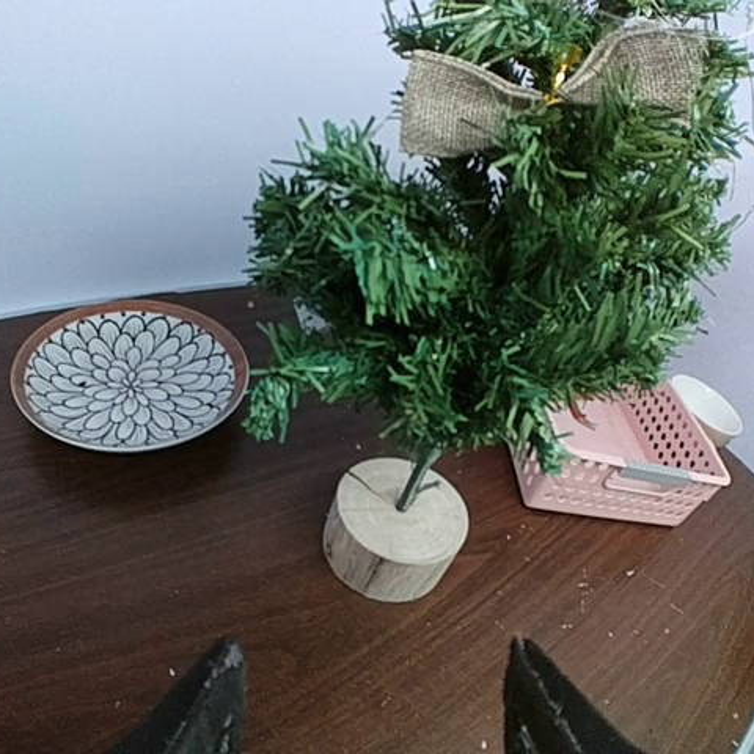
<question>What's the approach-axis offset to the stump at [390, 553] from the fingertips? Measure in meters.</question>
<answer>0.187</answer>
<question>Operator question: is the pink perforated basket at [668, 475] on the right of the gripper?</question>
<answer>yes</answer>
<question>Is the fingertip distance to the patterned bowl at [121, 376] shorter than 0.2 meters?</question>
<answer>no</answer>
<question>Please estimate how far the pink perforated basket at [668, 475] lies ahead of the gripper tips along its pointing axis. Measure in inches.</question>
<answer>11.1</answer>
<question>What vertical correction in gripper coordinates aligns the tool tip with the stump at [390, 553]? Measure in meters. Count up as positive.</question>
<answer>-0.136</answer>
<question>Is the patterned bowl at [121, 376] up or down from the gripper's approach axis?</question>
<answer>down</answer>
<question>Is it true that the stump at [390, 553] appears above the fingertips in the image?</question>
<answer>yes</answer>
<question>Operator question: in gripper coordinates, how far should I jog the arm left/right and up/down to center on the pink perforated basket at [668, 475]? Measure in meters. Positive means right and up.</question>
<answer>(0.256, -0.147)</answer>
